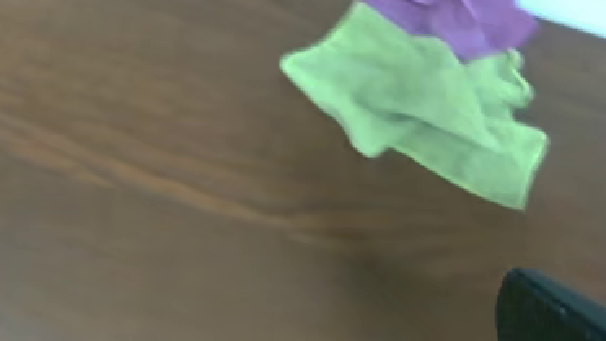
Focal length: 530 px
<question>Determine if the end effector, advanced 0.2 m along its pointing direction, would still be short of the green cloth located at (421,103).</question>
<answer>yes</answer>
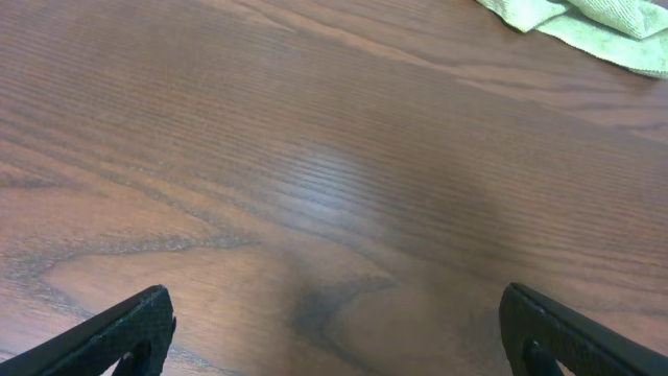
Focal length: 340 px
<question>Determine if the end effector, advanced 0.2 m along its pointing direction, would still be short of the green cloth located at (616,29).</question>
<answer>yes</answer>
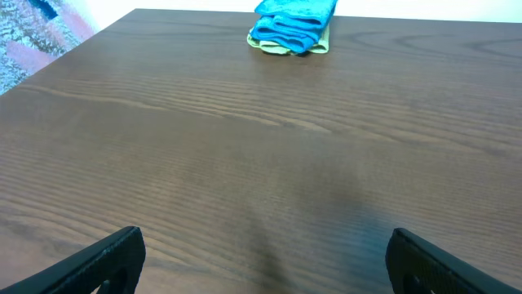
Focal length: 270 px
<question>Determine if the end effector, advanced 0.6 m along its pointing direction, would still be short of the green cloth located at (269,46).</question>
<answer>no</answer>
